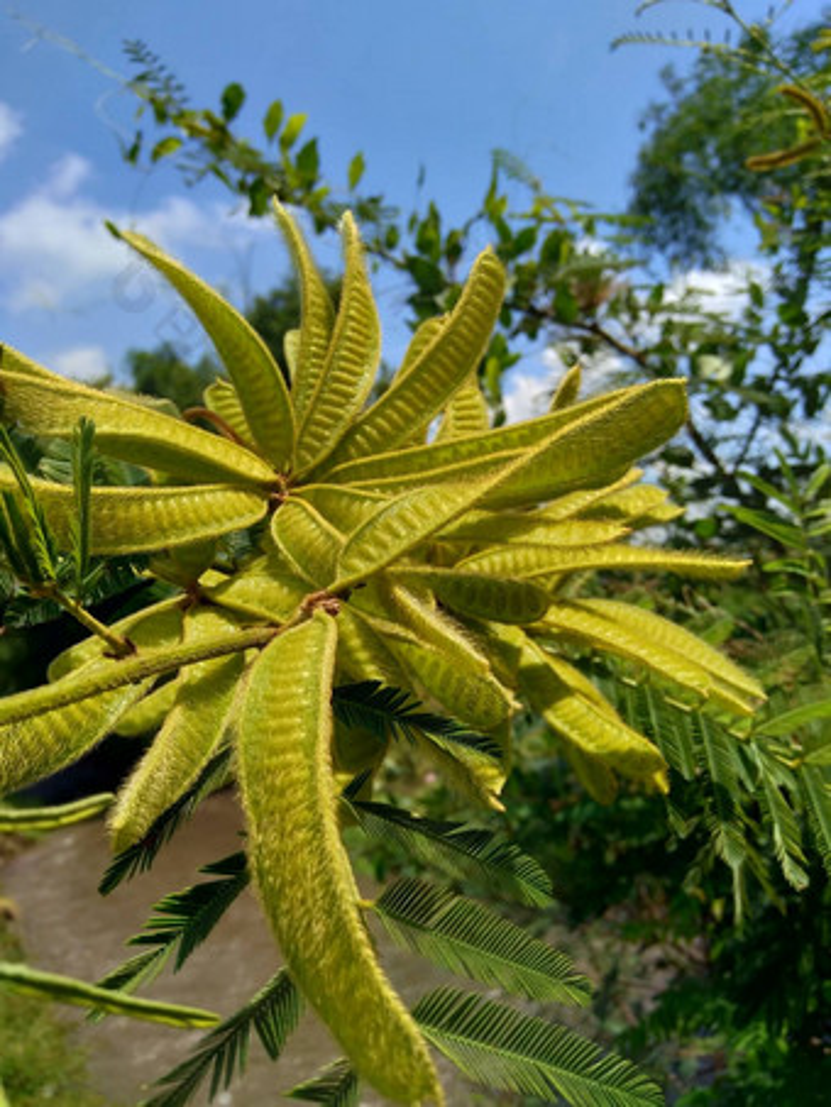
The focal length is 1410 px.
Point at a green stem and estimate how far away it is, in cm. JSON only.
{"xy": [94, 624], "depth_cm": 19.9}
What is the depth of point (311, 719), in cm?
19.0
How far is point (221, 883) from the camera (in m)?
0.219
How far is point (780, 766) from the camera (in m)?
0.292
